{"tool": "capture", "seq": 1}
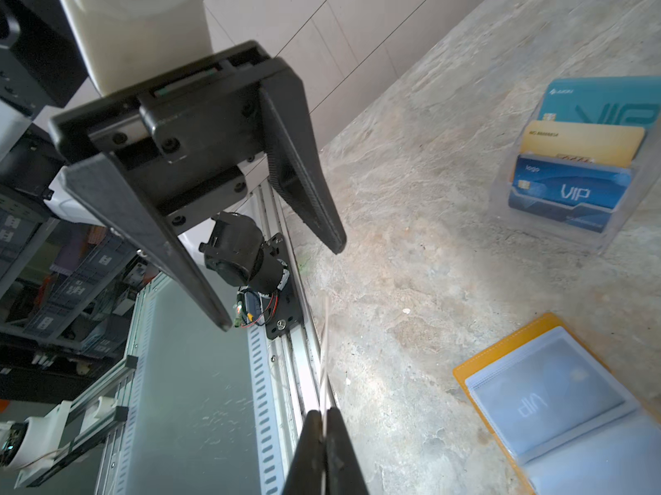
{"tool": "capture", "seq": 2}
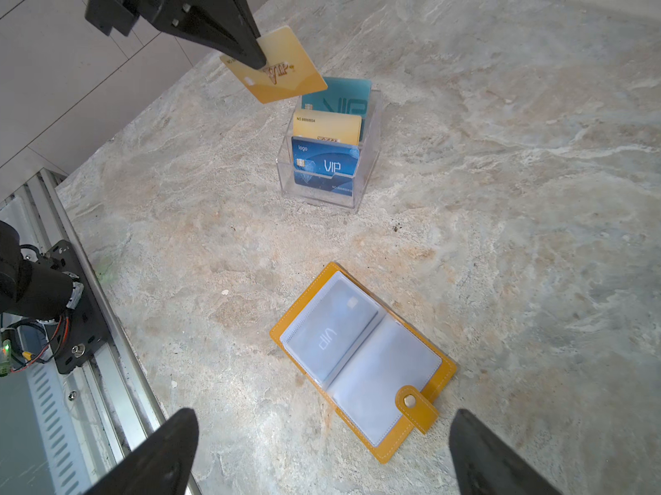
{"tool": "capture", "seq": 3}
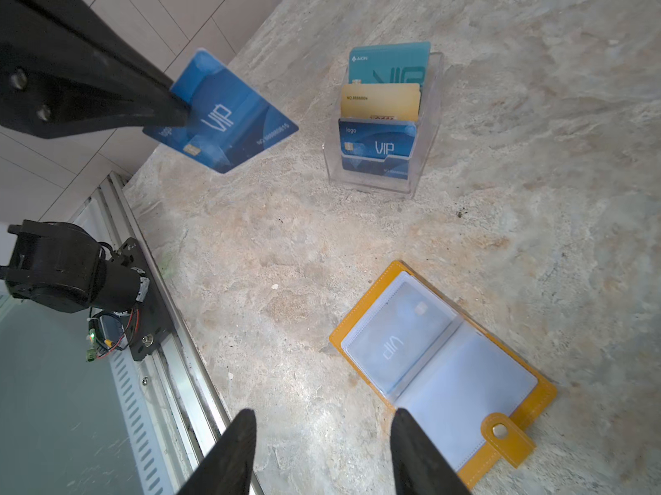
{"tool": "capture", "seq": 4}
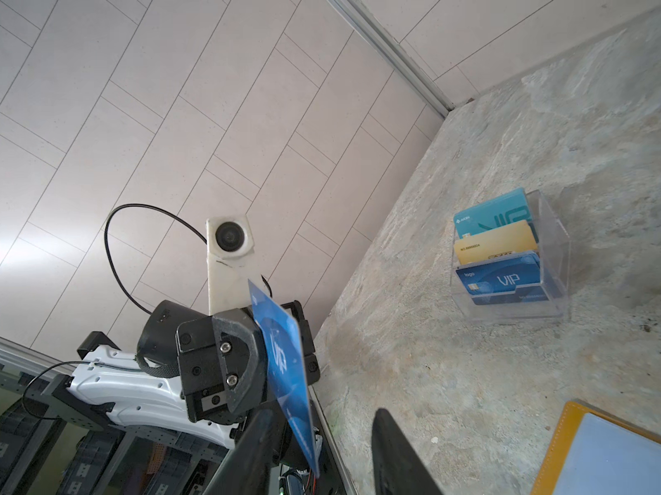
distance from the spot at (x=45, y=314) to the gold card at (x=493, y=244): 897 millimetres
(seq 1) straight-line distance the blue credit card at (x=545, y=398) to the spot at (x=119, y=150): 336 millimetres
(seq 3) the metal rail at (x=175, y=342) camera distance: 364 millimetres
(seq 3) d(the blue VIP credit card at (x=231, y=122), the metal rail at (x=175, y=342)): 322 millimetres
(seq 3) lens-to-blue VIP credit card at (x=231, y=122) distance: 154 millimetres
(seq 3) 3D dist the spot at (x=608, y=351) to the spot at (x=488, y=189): 155 millimetres
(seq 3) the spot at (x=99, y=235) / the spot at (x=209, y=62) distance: 551 millimetres
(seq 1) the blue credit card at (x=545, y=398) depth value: 236 millimetres
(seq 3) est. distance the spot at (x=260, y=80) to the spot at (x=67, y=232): 365 millimetres
